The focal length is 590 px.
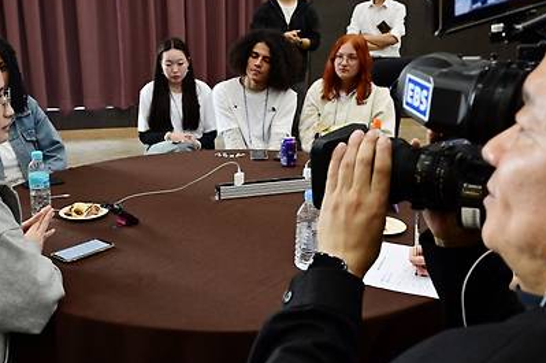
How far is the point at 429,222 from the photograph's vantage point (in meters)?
0.89

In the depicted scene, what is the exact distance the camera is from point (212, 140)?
3.37 meters

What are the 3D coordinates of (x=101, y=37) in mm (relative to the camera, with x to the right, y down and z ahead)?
(-1492, -1254, 5058)

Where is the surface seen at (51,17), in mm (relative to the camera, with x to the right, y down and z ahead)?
(-1883, -1397, 4893)

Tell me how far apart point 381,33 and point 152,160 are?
9.47ft

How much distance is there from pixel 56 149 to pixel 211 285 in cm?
147

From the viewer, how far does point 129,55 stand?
512cm

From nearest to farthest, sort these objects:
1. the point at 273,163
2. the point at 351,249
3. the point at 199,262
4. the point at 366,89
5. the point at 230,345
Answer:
1. the point at 351,249
2. the point at 230,345
3. the point at 199,262
4. the point at 273,163
5. the point at 366,89

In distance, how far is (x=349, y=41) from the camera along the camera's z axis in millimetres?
2992

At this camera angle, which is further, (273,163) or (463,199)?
(273,163)

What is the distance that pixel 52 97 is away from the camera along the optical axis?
509 cm

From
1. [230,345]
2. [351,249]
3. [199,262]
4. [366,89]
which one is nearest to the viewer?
[351,249]

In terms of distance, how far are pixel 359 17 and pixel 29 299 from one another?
410cm

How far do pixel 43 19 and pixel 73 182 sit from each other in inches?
132

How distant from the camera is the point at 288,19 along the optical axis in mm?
4318

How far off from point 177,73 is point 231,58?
323 mm

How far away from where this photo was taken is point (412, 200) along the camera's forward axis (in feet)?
2.43

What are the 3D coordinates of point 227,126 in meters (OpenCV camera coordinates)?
(-0.24, -0.29, 3.11)

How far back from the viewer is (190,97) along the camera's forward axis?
10.7 ft

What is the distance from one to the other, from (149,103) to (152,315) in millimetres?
2210

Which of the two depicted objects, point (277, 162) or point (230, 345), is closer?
point (230, 345)

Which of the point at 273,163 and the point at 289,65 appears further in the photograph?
the point at 289,65

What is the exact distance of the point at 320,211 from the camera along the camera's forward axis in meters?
0.76
